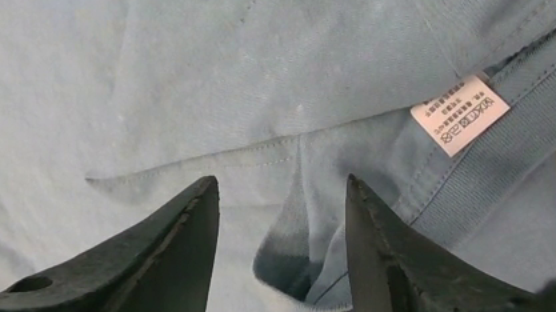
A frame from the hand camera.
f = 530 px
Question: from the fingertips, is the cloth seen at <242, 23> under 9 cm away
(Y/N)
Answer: Y

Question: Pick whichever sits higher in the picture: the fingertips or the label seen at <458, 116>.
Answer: The label seen at <458, 116>

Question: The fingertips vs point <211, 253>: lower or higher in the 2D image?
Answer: Higher

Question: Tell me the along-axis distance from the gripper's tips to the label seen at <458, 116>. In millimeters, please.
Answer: 25 mm

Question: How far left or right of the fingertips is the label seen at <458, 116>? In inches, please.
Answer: Right 2.1 in

